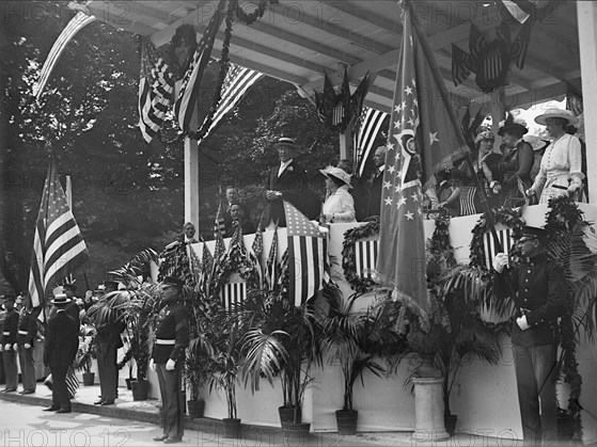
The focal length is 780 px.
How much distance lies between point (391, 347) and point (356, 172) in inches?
255

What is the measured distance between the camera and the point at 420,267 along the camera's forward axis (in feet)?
27.5

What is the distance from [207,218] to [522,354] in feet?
60.2

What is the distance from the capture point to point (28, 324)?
16497 millimetres

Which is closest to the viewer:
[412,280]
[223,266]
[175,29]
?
[412,280]

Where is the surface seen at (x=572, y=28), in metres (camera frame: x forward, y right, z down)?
(13.72, 4.86, -3.46)

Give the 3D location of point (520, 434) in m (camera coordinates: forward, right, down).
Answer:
(8.43, 2.41, 2.30)

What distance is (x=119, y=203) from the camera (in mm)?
24105

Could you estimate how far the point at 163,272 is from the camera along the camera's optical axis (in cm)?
1217

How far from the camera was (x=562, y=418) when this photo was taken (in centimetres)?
777

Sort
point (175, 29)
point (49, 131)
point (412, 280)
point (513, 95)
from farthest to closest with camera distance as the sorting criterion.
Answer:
1. point (49, 131)
2. point (513, 95)
3. point (175, 29)
4. point (412, 280)

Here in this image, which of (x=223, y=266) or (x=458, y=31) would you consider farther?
(x=458, y=31)

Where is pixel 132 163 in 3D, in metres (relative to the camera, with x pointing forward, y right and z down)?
(24.31, -5.18, -1.87)

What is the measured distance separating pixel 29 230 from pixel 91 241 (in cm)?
187

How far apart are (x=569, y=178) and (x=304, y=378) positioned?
395 centimetres

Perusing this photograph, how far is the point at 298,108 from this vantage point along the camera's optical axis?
80.3ft

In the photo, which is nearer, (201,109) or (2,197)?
(201,109)

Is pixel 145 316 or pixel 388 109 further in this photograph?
pixel 388 109

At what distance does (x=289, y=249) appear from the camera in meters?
9.44

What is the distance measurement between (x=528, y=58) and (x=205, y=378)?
9045 millimetres

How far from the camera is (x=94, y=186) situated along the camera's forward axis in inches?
945

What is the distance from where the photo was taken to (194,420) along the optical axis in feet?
36.1

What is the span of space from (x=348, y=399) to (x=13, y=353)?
10718 millimetres
